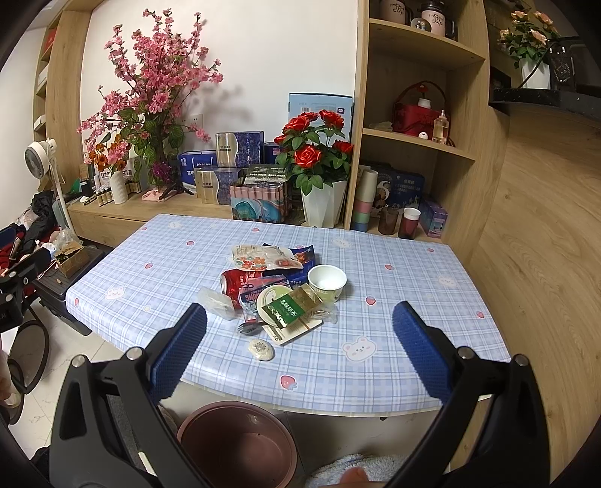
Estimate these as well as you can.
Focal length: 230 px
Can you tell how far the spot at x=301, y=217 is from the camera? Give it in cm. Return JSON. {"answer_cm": 94.4}
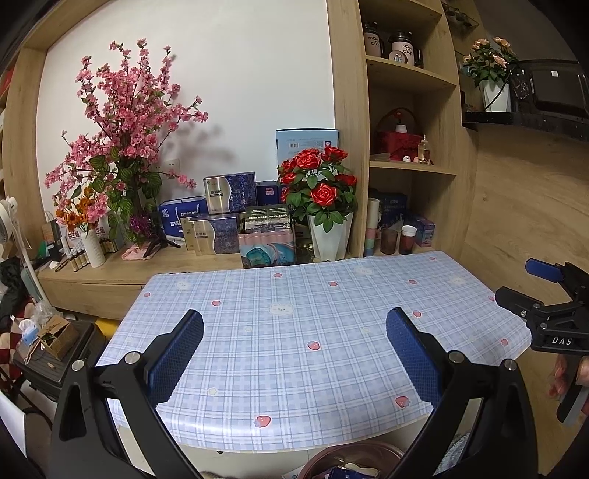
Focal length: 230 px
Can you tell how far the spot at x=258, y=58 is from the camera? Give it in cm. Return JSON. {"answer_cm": 78.9}
